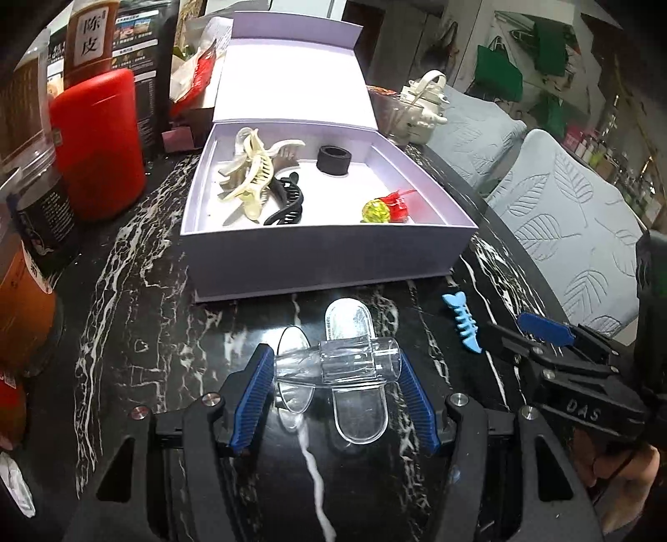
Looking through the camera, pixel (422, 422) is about 3.0 inches away.
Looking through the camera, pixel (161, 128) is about 9.9 inches away.
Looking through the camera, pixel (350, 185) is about 11.6 inches away.
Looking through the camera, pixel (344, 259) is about 6.7 inches away.
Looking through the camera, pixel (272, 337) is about 6.1 inches away.
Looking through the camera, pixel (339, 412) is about 4.2 inches away.
